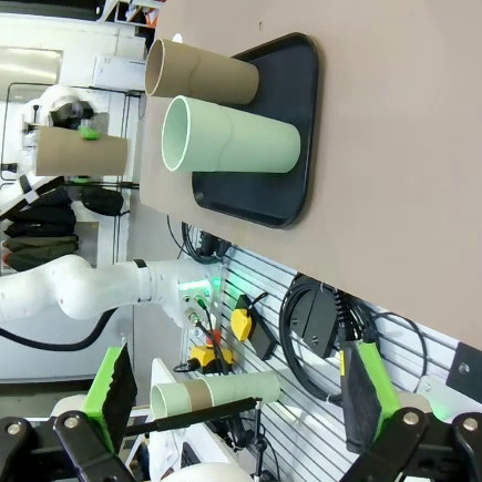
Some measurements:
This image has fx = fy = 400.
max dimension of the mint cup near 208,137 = 0.174 metres
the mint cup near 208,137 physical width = 0.073 metres
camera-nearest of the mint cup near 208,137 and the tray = the mint cup
